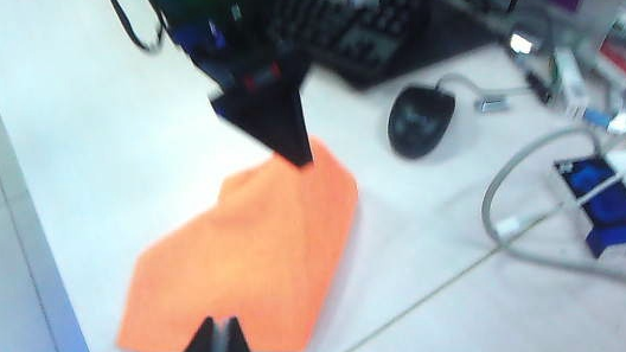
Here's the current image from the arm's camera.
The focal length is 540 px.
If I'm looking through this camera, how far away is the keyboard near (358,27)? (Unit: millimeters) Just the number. 658
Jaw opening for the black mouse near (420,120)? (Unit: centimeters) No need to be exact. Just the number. 6
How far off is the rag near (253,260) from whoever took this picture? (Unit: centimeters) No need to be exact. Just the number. 49
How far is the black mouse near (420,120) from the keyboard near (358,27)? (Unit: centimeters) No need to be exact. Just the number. 16
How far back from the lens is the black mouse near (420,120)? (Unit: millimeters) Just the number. 560
